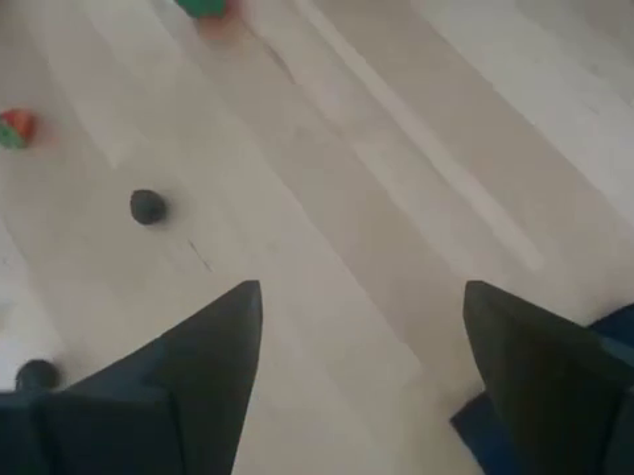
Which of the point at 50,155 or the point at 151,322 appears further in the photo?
the point at 50,155

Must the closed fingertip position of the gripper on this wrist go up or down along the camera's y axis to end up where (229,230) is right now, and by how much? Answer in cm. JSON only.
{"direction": "up", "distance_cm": 2.3}

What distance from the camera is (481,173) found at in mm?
258

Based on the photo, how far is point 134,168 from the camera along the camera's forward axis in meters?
0.306

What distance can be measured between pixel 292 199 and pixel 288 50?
10.9 centimetres

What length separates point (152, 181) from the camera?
11.87 inches

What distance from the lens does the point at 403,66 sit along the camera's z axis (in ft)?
0.923

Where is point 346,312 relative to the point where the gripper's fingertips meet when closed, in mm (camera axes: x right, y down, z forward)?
(6, 26, 148)

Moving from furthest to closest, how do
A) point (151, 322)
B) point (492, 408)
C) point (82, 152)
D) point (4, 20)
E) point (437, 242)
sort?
1. point (4, 20)
2. point (82, 152)
3. point (151, 322)
4. point (437, 242)
5. point (492, 408)

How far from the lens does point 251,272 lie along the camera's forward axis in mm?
274

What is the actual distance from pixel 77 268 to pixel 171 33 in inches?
7.31

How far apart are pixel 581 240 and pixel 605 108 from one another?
3.25 inches

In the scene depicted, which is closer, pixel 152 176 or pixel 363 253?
pixel 363 253

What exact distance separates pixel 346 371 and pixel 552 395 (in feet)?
0.617

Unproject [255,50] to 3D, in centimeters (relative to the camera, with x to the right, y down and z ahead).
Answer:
(-4.4, -13.3, 30.6)

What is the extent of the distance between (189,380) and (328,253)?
0.646 feet

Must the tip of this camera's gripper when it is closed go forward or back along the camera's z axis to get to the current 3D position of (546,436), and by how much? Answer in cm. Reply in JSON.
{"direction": "back", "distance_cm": 3.5}

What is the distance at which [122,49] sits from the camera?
1.080 feet

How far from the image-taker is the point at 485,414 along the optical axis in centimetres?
21.5

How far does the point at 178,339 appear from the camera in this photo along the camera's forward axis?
7.6cm

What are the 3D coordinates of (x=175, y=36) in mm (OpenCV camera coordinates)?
(-106, -151, 322)

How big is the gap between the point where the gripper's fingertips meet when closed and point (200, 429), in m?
0.049

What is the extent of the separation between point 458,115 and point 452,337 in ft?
0.447

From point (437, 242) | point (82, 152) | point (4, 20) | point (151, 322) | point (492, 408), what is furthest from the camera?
point (4, 20)

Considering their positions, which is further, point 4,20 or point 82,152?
point 4,20

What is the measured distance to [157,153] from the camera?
0.305m

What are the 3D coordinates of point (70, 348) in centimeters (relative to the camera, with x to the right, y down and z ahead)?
(-16.5, 7.5, 28.9)
